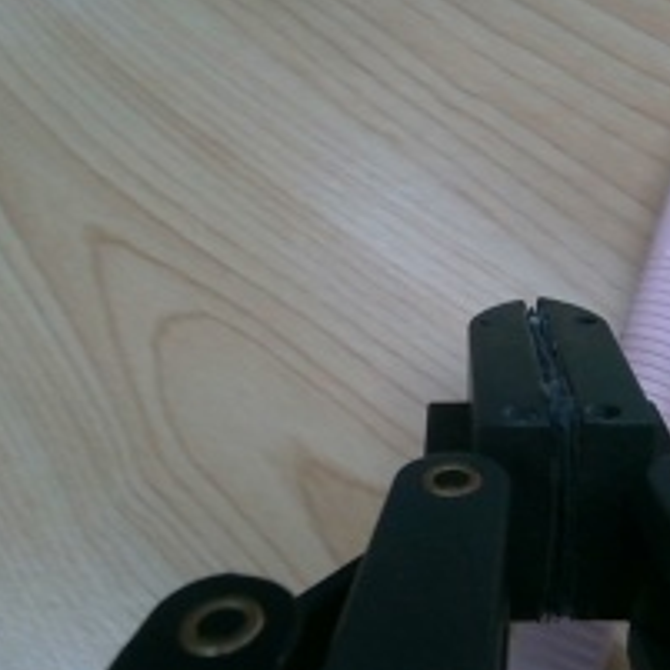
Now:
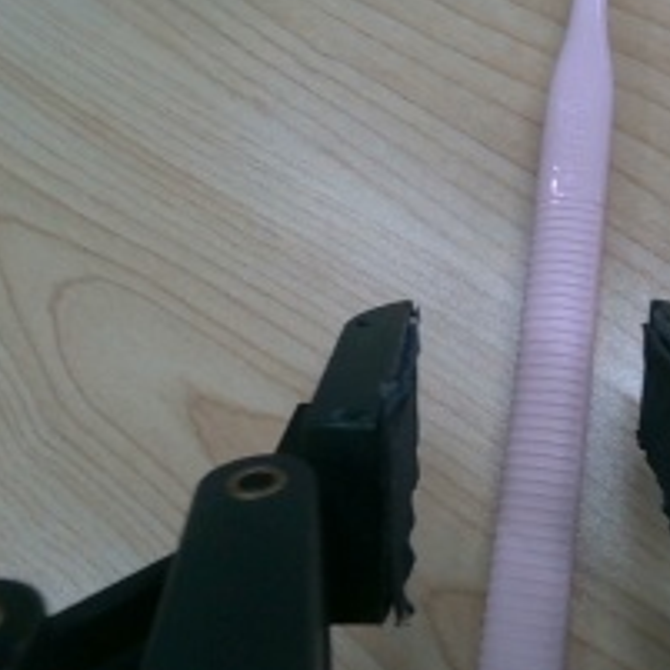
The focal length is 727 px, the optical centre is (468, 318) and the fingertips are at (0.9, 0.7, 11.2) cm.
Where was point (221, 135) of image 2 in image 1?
[351, 170]
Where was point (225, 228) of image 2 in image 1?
[349, 273]
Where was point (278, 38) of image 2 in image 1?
[416, 71]
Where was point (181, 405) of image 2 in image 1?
[291, 469]
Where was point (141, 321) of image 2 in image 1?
[252, 369]
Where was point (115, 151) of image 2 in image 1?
[234, 179]
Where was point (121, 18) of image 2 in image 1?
[250, 39]
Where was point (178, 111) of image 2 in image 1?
[305, 142]
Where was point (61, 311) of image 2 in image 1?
[165, 349]
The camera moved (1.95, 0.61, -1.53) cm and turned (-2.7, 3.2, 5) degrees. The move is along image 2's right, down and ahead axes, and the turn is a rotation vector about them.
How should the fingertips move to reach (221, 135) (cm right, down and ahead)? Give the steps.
Match in image 1: (351, 170)
Lens distortion: small
With the camera's turn undone = (351, 170) rotated by (2.7, -3.2, -5) degrees = (293, 145)
Shift in x = 293 − 221 = 72 px
Pixels from centre = 293 − 468 = -175 px
Depth = (focal length × move right − pixels from centre × move ahead) / shift = (727 × 1.95 − (-175) × (-1.53)) / 72 = (1417.65 − 267.75) / 72 = 1149.9 / 72 = 16.0 cm
Right of the camera = (x − centre x) × depth / focal length = (221 − 468) × 16.0 / 727 = -5.4 cm
Down from the camera = (y − centre y) × depth / focal length = (135 − 318) × 16.0 / 727 = -4.0 cm
Offset = (right, down, depth) − fingertips = (-5.4, -4.0, 16.0) − (0.9, 0.7, 11.2) = (-6.3, -4.7, 4.8) cm
Is that point where the fingertips would close? no
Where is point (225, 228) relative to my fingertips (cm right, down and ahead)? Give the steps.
Match in image 1: (349, 273)
Lens distortion: small
With the camera's turn undone = (349, 273) rotated by (2.7, -3.2, -5) degrees = (301, 250)
Shift in x = 301 − 225 = 76 px
Pixels from centre = 301 − 468 = -167 px
Depth = (focal length × move right − pixels from centre × move ahead) / shift = (727 × 1.95 − (-167) × (-1.53)) / 76 = (1417.65 − 255.51) / 76 = 1162.14 / 76 = 15.3 cm
Right of the camera = (x − centre x) × depth / focal length = (225 − 468) × 15.3 / 727 = -5.1 cm
Down from the camera = (y − centre y) × depth / focal length = (228 − 318) × 15.3 / 727 = -1.9 cm
Offset = (right, down, depth) − fingertips = (-5.1, -1.9, 15.3) − (0.9, 0.7, 11.2) = (-6.0, -2.6, 4.1) cm
Is that point where the fingertips would close? no
